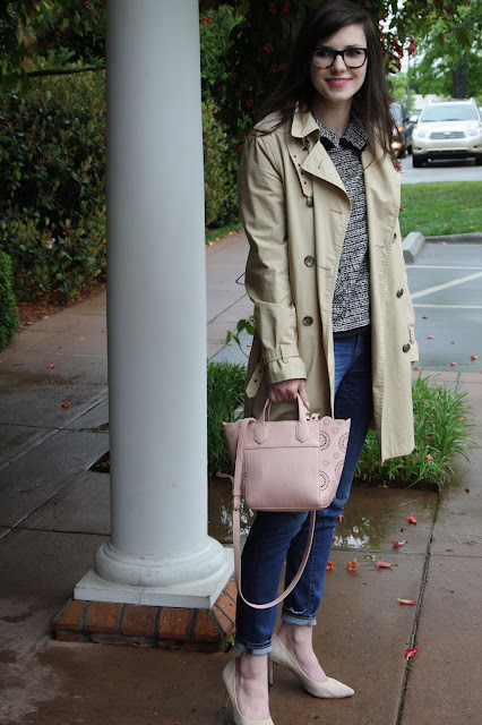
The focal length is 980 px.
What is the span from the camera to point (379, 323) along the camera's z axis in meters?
2.68

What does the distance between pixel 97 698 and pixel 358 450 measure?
107 cm

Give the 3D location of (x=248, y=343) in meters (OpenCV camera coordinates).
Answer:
(0.06, -0.15, 7.64)

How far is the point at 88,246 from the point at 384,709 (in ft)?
23.5

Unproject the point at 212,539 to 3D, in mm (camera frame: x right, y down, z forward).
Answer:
(-101, 623, 3455)

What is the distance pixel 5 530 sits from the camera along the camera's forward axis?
4.19 meters

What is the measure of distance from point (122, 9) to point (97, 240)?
6.71 m

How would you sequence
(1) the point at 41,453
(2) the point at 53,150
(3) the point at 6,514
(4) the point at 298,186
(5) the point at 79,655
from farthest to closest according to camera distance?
(2) the point at 53,150 → (1) the point at 41,453 → (3) the point at 6,514 → (5) the point at 79,655 → (4) the point at 298,186

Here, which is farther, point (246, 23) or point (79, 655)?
point (246, 23)

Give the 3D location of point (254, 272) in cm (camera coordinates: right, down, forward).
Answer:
(3, -24, 260)

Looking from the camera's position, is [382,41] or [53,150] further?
[53,150]

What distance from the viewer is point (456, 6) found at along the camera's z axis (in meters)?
5.29

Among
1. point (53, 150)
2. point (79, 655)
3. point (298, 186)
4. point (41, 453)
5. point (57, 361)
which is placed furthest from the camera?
point (53, 150)

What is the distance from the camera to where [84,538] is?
4102mm

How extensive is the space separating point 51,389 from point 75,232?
3.19m

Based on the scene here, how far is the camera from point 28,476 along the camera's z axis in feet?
15.9

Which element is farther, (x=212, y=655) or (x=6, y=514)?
(x=6, y=514)

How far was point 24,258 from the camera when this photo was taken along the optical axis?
360 inches

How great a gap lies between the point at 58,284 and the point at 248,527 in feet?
19.0

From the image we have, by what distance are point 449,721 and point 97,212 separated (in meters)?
7.52

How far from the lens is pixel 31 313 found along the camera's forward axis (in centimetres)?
894

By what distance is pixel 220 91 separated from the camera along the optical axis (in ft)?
15.6

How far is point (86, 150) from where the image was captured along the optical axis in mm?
9531
